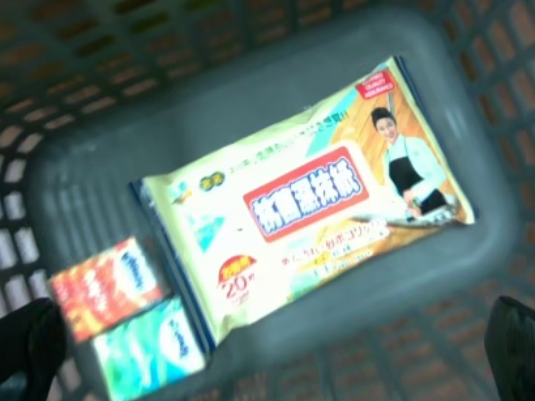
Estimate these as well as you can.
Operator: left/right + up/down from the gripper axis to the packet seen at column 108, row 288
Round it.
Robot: 12 centimetres left, 14 centimetres down
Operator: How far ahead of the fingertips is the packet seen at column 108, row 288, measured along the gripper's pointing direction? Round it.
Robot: 17 centimetres
